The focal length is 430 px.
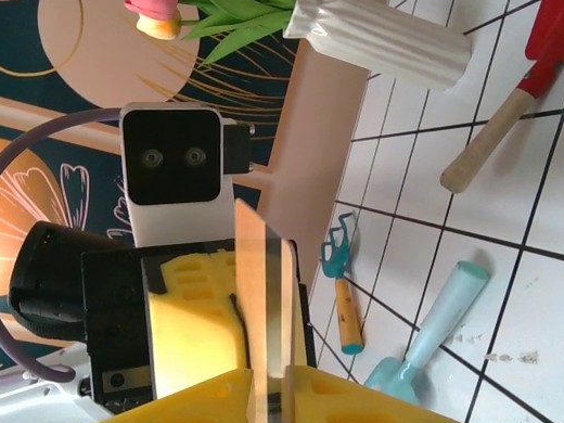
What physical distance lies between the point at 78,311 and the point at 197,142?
5.20 inches

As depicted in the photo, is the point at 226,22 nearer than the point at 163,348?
No

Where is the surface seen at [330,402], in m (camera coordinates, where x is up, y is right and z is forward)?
(-0.032, 0.008, 0.071)

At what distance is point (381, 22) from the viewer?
1.363 feet

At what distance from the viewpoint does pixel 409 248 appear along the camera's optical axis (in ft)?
1.517

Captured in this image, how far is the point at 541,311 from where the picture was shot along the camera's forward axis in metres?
0.288

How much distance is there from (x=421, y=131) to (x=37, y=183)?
1.930 feet

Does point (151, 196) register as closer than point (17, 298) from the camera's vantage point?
Yes

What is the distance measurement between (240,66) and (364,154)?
267 mm

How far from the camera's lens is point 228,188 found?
0.197m

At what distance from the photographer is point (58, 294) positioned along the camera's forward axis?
9.20 inches

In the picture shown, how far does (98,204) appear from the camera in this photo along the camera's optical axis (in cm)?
70.3

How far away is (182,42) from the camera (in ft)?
2.320

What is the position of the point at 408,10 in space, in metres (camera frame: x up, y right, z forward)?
(0.278, 0.174, 0.611)

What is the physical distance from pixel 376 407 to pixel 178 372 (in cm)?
7.4

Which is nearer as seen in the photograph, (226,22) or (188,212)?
(188,212)

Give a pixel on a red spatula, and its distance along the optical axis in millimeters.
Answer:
(555, 31), 326 millimeters

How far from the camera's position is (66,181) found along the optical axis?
27.17 inches
